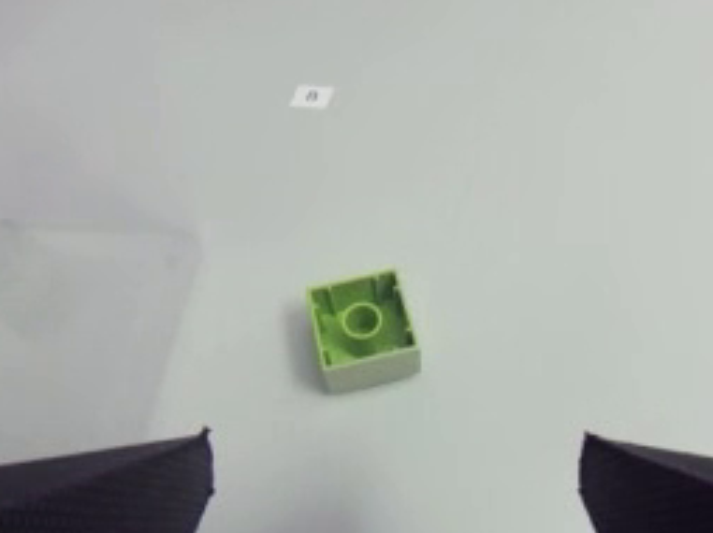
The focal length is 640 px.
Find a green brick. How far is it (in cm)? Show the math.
Pixel: (363, 335)
Opposite edges: (351, 278), (375, 385)
Span in the image = √((375 − 351)² + (385 − 278)²) = 110 px
Actual span ≈ 3.7 cm
Depth = focal length × actual span / span in the image = 640 × 3.7 / 110 = 21.5 cm
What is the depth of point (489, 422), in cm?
20.9
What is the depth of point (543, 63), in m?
0.30
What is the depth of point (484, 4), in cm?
33.4
